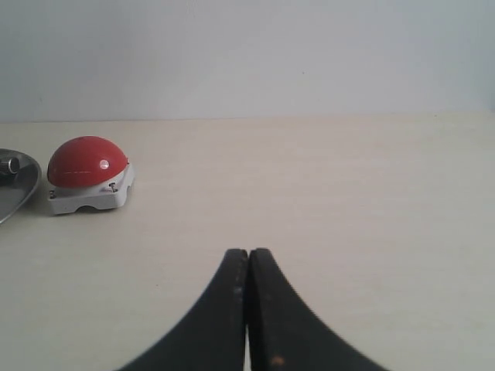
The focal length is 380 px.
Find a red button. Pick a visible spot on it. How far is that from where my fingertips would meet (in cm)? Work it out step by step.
Where the fingertips would meet: at (244, 271), depth ≈ 12.0 cm
Red button: at (85, 161), depth ≈ 45.4 cm
Forward = object depth - fingertip depth = 45.4 - 12.0 = 33.4 cm
Right of the fingertips ≈ -19.0 cm
Down from the fingertips ≈ -4.2 cm
Total distance = sqrt(forward^2 + right^2 + down^2) = sqrt(33.4^2 + (-19.0)^2 + (-4.2)^2) = 38.7 cm
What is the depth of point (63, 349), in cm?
31.2
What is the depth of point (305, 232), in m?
0.432
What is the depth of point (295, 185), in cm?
51.5
